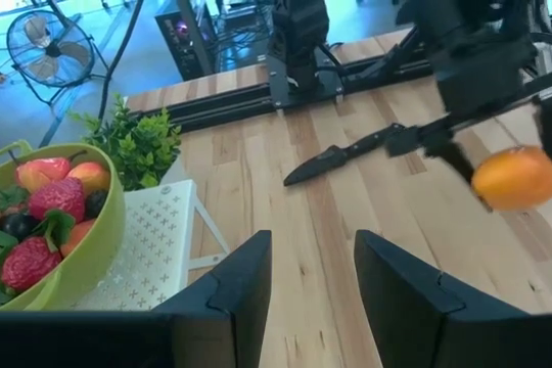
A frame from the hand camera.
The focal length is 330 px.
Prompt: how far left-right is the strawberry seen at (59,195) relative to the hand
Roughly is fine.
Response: Left by 0.16 m.

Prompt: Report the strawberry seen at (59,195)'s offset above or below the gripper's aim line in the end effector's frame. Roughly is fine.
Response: Down by 0.02 m.

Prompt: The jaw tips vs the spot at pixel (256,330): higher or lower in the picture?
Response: Higher.

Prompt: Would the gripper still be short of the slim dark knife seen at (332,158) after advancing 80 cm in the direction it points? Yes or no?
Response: No.

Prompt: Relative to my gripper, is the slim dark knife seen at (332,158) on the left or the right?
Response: Right.

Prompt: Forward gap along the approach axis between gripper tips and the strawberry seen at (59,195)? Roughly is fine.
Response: Approx. 0.10 m.

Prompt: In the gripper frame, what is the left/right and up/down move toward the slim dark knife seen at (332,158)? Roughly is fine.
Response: Right by 0.05 m and down by 0.07 m.

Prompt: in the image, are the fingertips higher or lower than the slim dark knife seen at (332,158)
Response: Lower.

